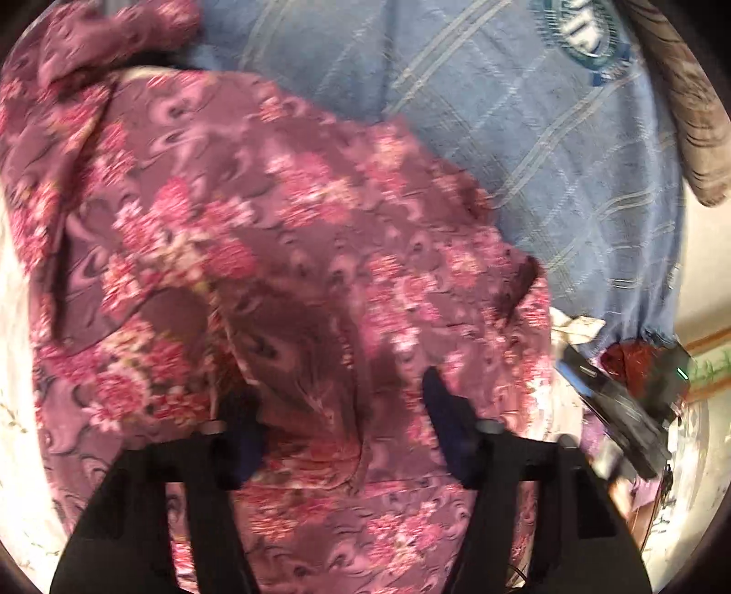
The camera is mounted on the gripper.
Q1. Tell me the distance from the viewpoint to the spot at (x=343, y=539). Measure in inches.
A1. about 3.9 inches

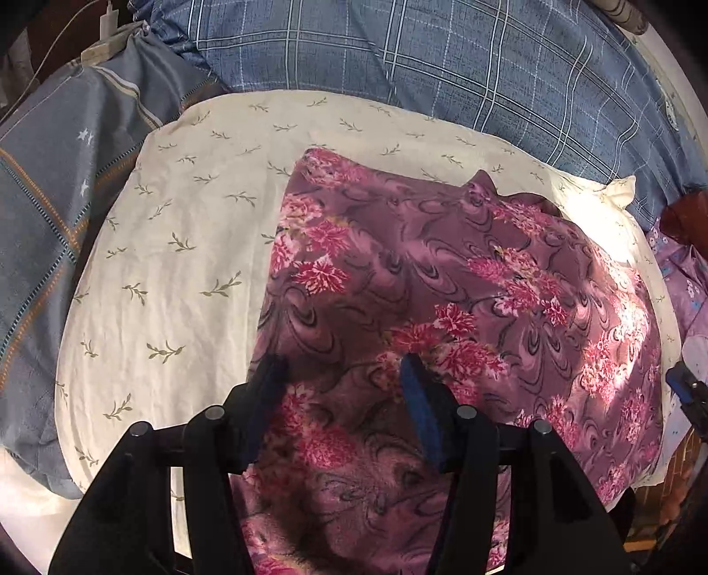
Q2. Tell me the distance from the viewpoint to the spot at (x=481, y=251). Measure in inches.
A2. about 6.2 inches

